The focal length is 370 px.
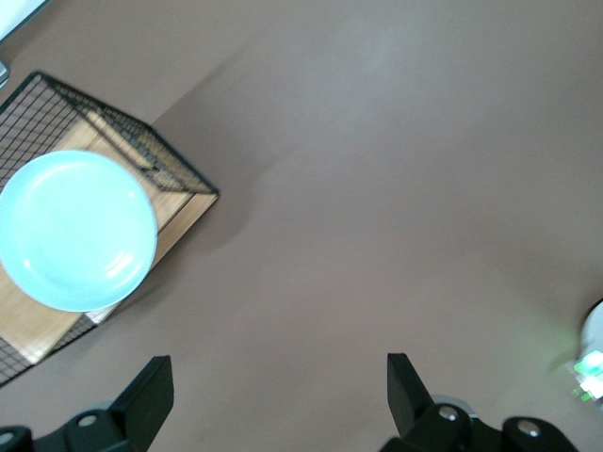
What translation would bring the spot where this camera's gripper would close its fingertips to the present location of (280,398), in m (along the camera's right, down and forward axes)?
(-0.029, 0.231, 0.453)

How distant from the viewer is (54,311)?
1.487ft

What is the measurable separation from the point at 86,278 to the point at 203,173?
0.757ft

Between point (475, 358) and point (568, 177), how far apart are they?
0.331 metres

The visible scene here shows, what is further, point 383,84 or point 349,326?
point 349,326

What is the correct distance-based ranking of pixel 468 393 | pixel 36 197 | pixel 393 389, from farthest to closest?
1. pixel 468 393
2. pixel 36 197
3. pixel 393 389

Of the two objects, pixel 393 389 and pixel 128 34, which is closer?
pixel 393 389

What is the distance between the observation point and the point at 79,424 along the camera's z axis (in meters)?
0.101

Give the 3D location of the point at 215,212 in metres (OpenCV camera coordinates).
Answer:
(-0.142, -0.024, 0.584)

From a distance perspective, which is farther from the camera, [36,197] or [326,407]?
[326,407]

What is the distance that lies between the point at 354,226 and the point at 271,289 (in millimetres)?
170

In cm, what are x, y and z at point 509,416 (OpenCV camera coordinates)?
(35.2, 32.5, 61.9)

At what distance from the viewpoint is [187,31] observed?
1.827ft

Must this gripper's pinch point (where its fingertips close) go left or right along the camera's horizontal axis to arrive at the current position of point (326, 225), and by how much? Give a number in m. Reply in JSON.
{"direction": "right", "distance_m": 0.047}

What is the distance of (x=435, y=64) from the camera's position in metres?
0.561

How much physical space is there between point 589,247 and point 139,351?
763 mm

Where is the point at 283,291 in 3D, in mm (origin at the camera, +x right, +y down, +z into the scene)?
(-34, 105, 598)

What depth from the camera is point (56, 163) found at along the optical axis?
40.4cm

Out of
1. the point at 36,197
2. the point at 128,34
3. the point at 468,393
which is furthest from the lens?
the point at 468,393

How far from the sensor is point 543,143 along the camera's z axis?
573 mm

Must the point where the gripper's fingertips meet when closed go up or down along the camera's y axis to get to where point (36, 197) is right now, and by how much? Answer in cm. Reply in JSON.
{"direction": "up", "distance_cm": 9.5}

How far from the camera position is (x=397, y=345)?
607 millimetres

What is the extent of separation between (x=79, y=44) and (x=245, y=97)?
10.58 inches

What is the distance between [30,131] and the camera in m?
0.562

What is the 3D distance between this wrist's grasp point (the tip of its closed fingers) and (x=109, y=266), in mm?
345

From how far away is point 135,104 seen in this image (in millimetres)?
568

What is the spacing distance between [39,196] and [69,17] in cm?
32.3
